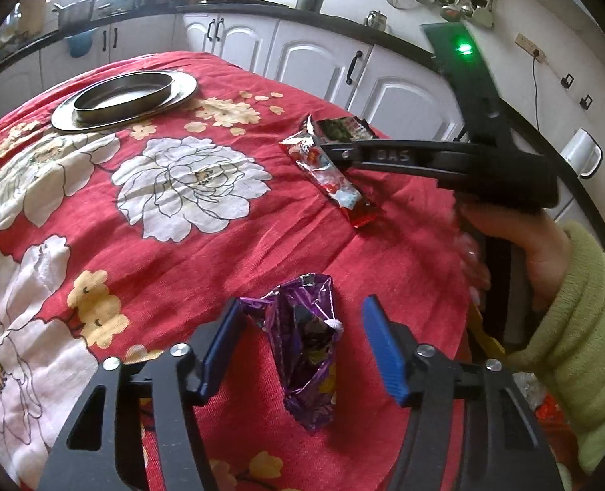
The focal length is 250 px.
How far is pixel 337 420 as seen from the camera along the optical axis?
0.298ft

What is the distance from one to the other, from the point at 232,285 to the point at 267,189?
0.08 meters

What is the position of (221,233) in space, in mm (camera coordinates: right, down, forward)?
(-46, -7, 136)

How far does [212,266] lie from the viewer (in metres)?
0.12

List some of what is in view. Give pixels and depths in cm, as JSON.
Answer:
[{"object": "red floral tablecloth", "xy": [160, 245], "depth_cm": 11.8}, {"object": "red wrapper", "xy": [332, 177], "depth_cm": 18.2}, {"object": "purple wrapper", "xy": [304, 349], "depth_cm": 8.8}]

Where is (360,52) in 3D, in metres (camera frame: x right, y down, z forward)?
(0.183, -0.603, 0.580)

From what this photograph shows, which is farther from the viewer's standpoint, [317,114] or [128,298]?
[317,114]

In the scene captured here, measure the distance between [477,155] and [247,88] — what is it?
0.939 feet

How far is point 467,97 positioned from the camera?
90mm

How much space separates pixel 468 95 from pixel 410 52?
0.66m

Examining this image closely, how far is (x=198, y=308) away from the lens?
0.351 ft

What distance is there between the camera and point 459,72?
0.284ft

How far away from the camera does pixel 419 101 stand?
582 millimetres

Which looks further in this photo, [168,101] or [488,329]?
[168,101]

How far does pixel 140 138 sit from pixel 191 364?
0.19 meters

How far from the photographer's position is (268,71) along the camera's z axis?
80.8 centimetres

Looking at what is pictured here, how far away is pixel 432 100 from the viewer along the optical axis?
55.6 cm

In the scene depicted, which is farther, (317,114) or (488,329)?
(317,114)
